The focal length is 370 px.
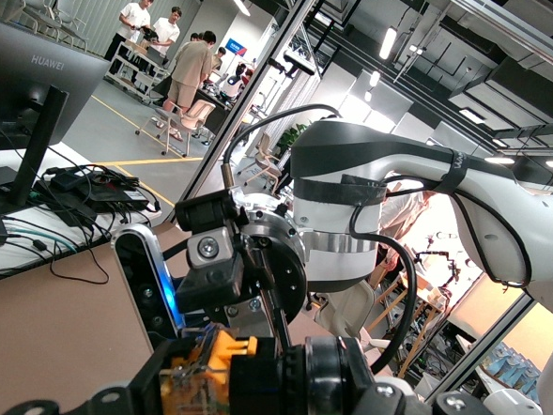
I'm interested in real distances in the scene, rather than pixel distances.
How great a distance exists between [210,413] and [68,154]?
1507 millimetres

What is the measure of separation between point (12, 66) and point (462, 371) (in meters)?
1.76

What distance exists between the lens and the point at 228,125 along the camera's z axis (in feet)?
4.24

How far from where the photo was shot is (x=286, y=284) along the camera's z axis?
295 mm

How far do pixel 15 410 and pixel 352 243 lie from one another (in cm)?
34.0

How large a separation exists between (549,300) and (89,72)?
1204 millimetres

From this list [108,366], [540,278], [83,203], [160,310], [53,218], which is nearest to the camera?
[160,310]

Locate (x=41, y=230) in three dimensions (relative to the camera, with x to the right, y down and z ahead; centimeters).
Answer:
(-60.4, 6.0, 94.0)

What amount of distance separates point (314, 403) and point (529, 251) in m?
0.41

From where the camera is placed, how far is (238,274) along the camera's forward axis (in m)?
0.23

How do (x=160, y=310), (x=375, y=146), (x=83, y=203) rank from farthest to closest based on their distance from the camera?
(x=83, y=203) → (x=375, y=146) → (x=160, y=310)

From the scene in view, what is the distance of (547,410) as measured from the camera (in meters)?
0.57

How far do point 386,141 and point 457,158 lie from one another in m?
0.09

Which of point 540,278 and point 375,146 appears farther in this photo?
point 540,278

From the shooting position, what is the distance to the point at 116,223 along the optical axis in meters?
1.17

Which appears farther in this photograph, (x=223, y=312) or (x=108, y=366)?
(x=108, y=366)

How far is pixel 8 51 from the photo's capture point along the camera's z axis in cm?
77.4

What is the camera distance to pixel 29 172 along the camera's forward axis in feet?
3.10

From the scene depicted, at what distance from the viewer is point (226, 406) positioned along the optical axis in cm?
12.2

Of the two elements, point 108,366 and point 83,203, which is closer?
point 108,366

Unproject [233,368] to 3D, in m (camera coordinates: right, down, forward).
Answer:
(-0.015, 0.056, 0.125)

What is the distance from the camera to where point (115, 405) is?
0.11 m

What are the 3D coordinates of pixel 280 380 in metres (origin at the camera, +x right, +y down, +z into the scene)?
(0.001, 0.060, 0.125)
